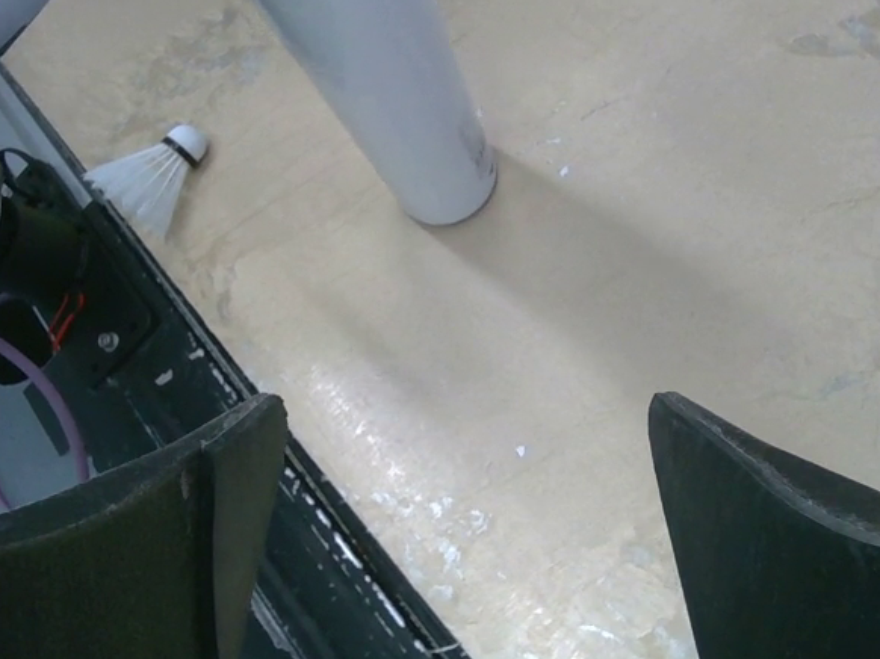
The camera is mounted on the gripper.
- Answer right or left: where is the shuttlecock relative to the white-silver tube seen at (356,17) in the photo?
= left
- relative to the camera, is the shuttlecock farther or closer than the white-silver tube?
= farther
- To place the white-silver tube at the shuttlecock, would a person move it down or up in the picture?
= down
